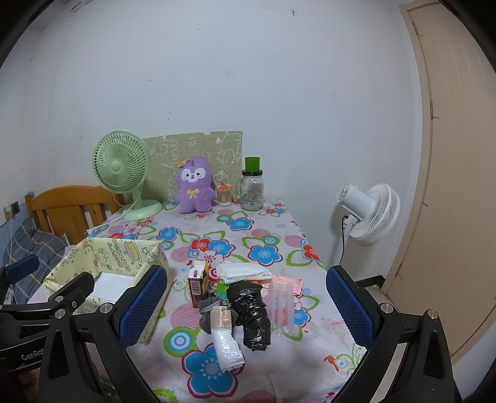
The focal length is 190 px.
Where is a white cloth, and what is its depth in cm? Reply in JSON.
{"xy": [229, 272], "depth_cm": 31.2}
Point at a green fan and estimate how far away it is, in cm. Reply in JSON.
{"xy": [121, 161], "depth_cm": 49.0}
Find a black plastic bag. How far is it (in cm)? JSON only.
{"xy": [243, 294], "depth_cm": 26.2}
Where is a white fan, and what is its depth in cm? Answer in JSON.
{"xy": [374, 210], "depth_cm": 63.8}
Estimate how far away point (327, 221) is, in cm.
88.1
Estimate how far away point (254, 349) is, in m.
0.210
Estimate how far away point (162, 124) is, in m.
0.661
